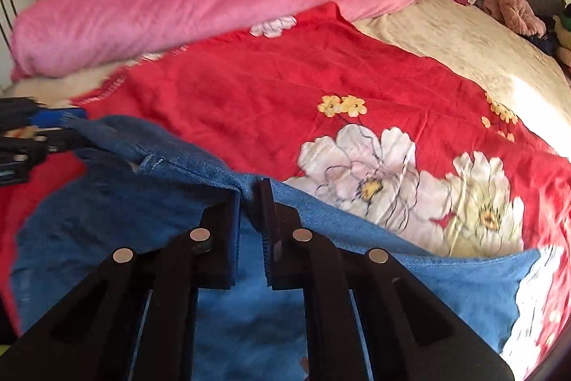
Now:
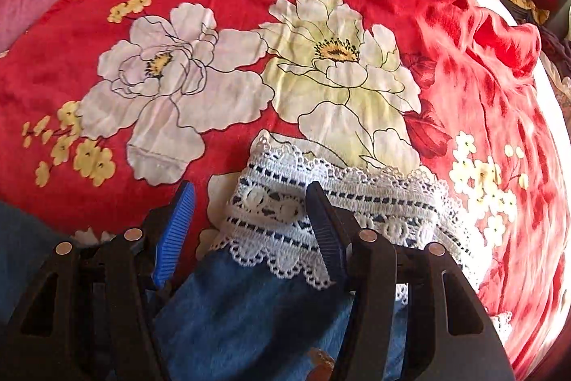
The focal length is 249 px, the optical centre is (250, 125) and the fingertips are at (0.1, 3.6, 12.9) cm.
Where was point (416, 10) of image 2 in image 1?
[542, 185]
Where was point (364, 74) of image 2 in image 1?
[499, 245]
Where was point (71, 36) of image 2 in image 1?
[265, 99]
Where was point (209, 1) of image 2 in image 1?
[415, 134]
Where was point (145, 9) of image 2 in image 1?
[359, 117]
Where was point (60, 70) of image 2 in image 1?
[246, 132]
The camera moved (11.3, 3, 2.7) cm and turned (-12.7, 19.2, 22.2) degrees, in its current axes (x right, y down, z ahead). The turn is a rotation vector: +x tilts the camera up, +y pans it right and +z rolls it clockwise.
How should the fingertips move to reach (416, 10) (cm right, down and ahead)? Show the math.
Match in image 1: (542, 185)
Lens distortion: too large to triangulate
Depth by eye ≈ 21.4 cm
Right of the camera ≈ 19.0 cm
Down from the camera ≈ -13.1 cm
Offset = (right, down, depth) - fingertips = (19.0, -13.1, 21.4) - (0.1, 3.6, 12.9) = (18.9, -16.7, 8.5) cm
Between the fingers? no
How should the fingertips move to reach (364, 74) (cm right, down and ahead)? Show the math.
Match in image 1: (499, 245)
Lens distortion: too large to triangulate
Depth by eye ≈ 18.2 cm
Right of the camera ≈ 9.2 cm
Down from the camera ≈ -4.1 cm
Offset = (right, down, depth) - fingertips = (9.2, -4.1, 18.2) - (0.1, 3.6, 12.9) = (9.1, -7.7, 5.3) cm
Between the fingers? no
